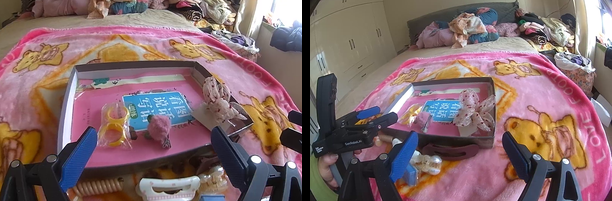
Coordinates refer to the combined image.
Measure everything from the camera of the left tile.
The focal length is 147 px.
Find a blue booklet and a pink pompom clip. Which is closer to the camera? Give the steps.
Blue booklet: pixel (158, 106), depth: about 26.7 cm
Pink pompom clip: pixel (159, 125), depth: about 19.3 cm
Compare the depths: 19.3 < 26.7
Closer to the camera: pink pompom clip
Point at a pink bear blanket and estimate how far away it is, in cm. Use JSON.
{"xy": [34, 70], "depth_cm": 30.7}
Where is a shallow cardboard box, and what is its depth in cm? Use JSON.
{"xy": [64, 109], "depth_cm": 19.2}
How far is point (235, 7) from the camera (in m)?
1.47
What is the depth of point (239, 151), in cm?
7.4
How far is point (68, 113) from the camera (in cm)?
20.2
